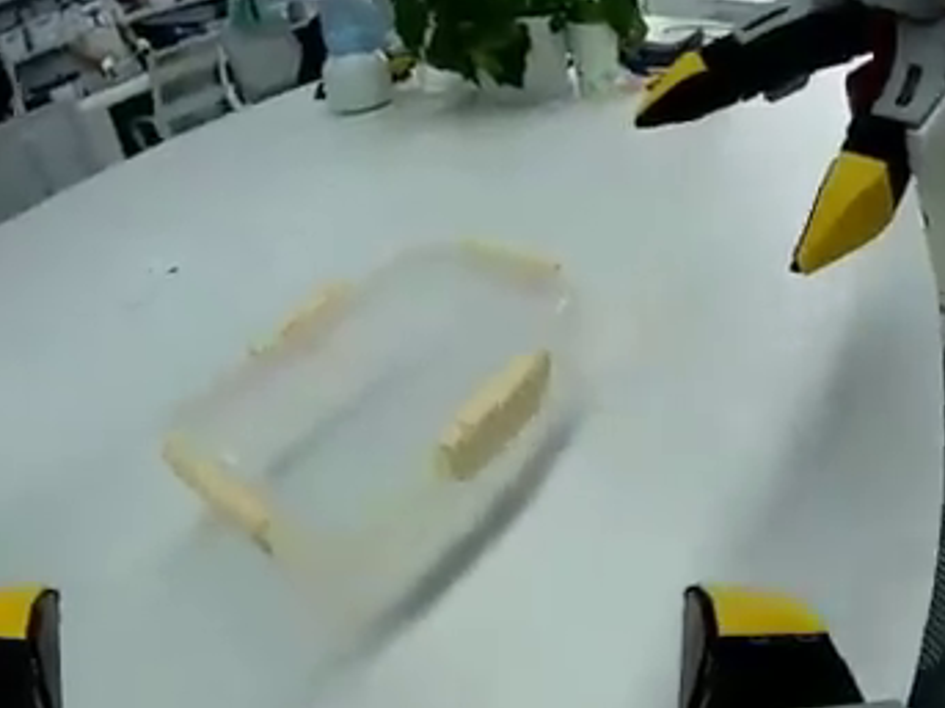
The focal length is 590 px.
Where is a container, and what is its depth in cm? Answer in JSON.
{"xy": [365, 447], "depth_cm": 29.3}
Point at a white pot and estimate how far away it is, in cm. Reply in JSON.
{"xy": [590, 39], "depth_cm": 70.2}
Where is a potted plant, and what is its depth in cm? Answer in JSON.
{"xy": [486, 6], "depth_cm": 68.9}
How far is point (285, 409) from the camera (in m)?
0.330
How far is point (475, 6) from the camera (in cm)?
69.3
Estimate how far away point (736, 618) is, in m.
0.084
